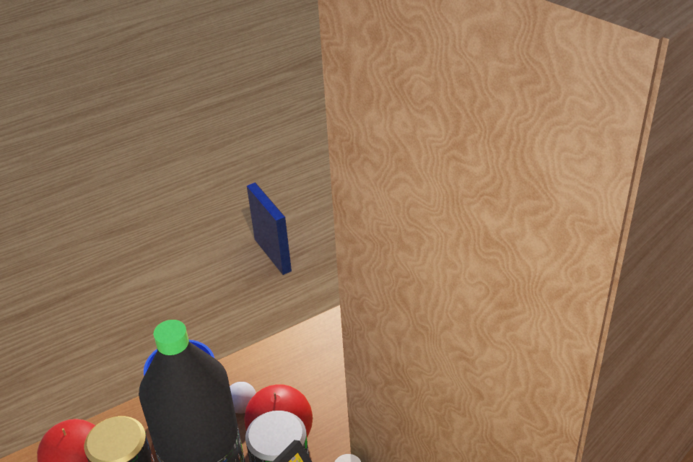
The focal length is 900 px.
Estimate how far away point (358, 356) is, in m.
0.894
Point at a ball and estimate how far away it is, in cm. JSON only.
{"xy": [241, 395], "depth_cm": 112.6}
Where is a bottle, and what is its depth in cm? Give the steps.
Position in the image: (188, 401)
Endpoints: (141, 404), (229, 386)
Size in the image = √((229 − 141)² + (404 − 386)²) = 90 px
Real size ≈ 8.6 cm
Depth = focal length × real size / size in the image = 900 × 8.6 / 90 = 86.0 cm
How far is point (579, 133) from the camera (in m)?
0.550
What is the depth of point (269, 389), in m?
1.085
